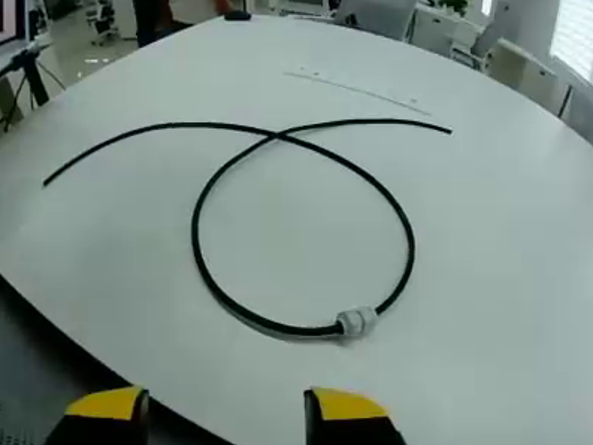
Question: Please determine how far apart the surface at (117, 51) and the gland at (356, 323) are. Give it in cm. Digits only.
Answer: 436.1

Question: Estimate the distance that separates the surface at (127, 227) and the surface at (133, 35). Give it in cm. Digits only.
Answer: 454.2

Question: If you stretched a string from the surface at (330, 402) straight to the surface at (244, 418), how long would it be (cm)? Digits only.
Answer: 12.2

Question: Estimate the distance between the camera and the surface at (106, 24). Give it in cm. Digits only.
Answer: 344.2

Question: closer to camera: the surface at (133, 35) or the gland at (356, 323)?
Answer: gland at (356, 323)

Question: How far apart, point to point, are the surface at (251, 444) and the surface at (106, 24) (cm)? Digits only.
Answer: 530.4

